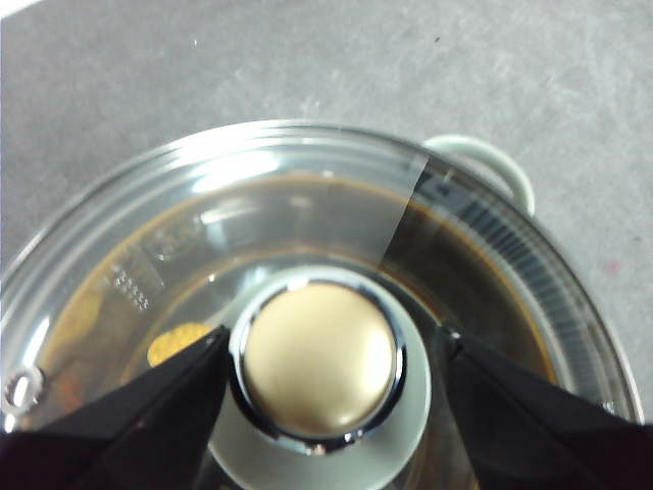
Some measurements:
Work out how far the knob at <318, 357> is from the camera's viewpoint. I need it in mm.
120 millimeters
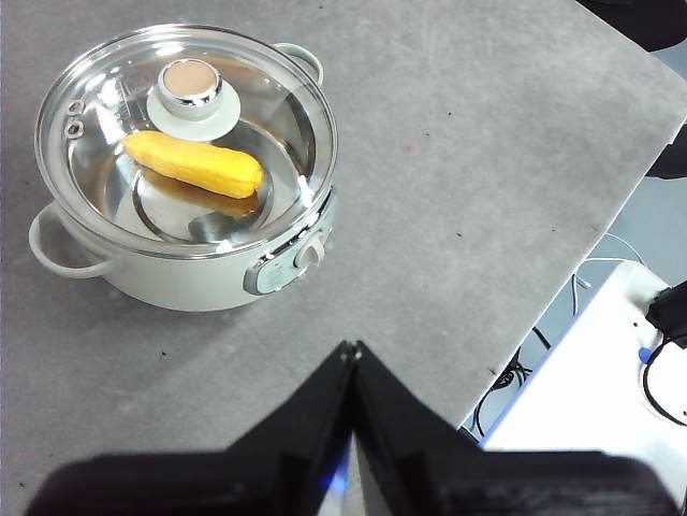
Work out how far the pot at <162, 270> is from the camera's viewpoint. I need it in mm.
382 millimeters
